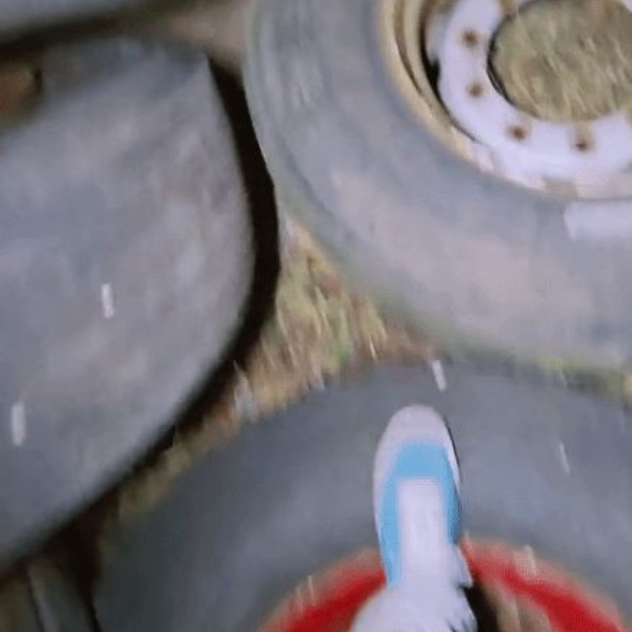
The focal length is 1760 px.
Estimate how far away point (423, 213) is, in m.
2.190
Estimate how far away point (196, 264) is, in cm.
222.8
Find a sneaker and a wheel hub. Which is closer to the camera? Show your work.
Sneaker: pixel (418, 498), depth ≈ 221.5 cm
Wheel hub: pixel (579, 134), depth ≈ 247.3 cm
Comparison: 221.5 < 247.3
Closer to the camera: sneaker
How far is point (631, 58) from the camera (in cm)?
262.5
